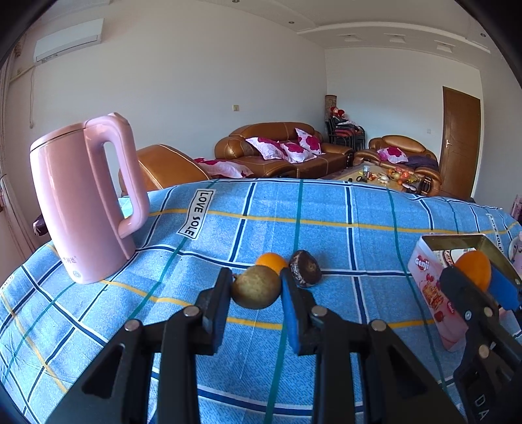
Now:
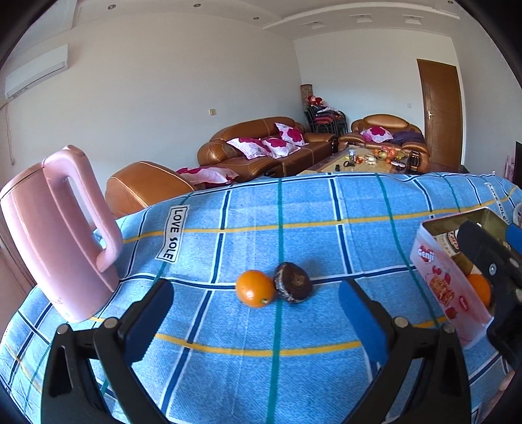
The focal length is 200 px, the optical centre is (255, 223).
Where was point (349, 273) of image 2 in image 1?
[353, 270]
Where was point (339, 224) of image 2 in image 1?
[350, 227]
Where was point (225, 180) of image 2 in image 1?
[240, 176]
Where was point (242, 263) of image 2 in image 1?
[260, 247]
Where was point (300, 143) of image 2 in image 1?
[317, 151]
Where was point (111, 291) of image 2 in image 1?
[127, 258]
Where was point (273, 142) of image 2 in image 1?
[291, 147]
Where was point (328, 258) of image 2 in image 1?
[336, 254]
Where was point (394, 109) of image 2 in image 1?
[413, 133]
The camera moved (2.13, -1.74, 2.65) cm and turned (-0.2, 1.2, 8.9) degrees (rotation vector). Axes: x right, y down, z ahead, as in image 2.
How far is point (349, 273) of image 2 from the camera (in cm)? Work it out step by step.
In image 1: (353, 270)
Lens distortion: too large to triangulate
Estimated depth ≈ 19.5 cm
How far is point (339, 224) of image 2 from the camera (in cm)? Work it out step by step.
In image 1: (350, 227)
Lens distortion: too large to triangulate
Estimated depth ≈ 24.1 cm
